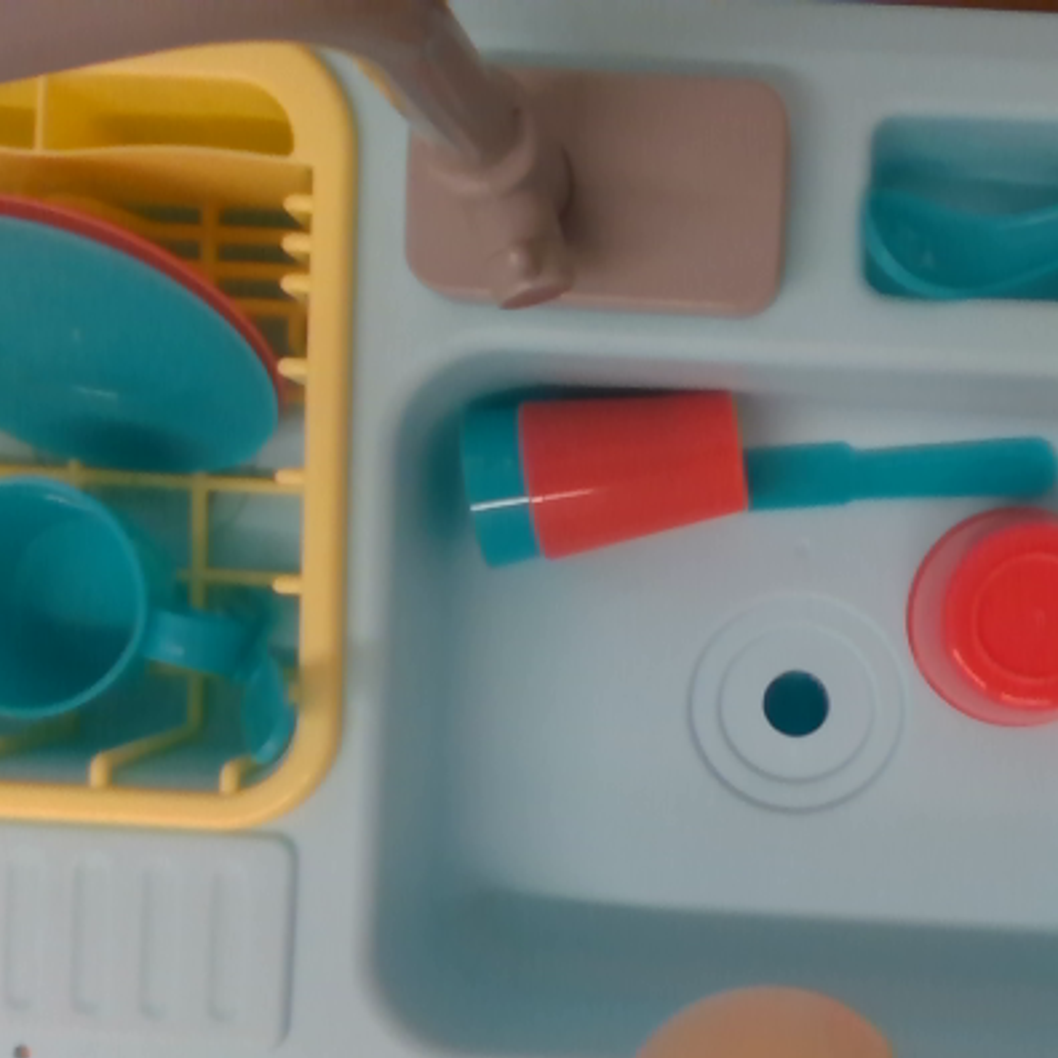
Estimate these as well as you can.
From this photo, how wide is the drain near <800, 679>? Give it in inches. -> 2.2 inches
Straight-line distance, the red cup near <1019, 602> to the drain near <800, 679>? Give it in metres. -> 0.073 metres
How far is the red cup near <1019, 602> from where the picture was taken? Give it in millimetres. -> 396 millimetres
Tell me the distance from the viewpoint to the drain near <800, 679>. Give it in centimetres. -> 44.4 centimetres
